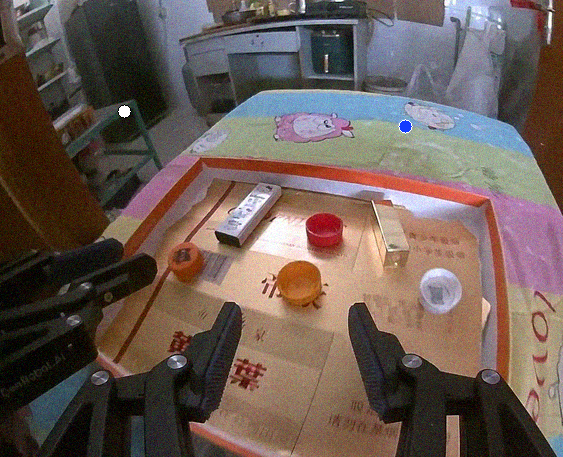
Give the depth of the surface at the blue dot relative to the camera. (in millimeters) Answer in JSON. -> {"answer_mm": 352}
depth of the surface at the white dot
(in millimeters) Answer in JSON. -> {"answer_mm": 1219}
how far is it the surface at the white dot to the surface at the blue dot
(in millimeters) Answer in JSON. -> {"answer_mm": 1444}
